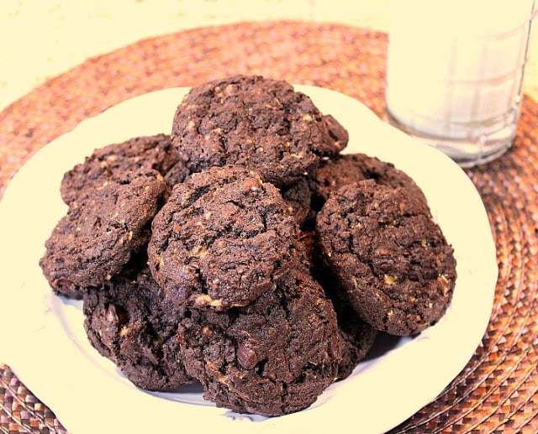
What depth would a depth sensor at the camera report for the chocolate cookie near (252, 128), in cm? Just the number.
45.1
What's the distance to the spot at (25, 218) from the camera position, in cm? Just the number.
49.6
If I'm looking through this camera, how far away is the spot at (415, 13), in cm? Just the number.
51.8
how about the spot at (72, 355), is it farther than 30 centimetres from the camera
Yes
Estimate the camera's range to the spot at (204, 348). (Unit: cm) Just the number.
41.9
